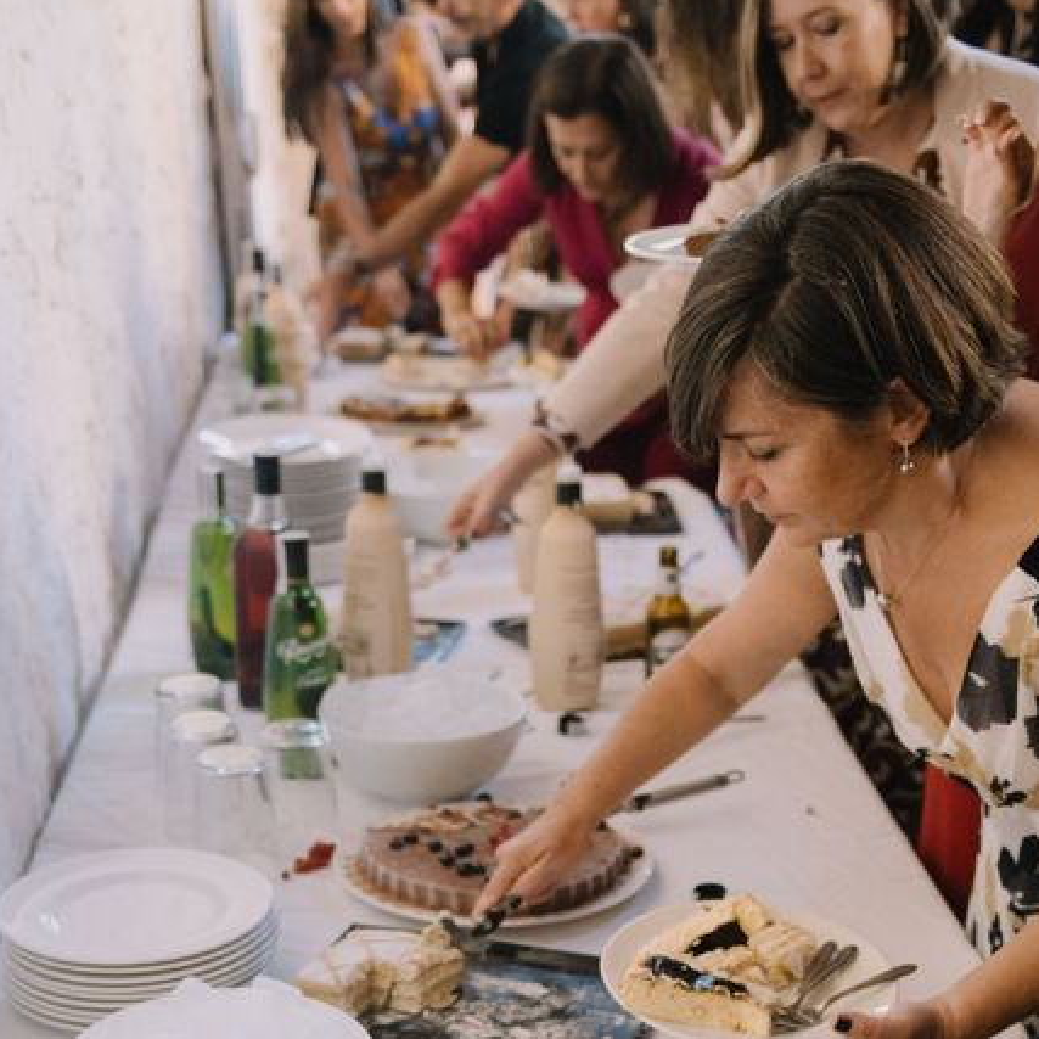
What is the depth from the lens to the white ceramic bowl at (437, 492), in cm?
307.0
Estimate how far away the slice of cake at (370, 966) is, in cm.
153.0
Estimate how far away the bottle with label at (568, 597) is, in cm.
225.2
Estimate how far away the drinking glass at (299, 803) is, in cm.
189.9
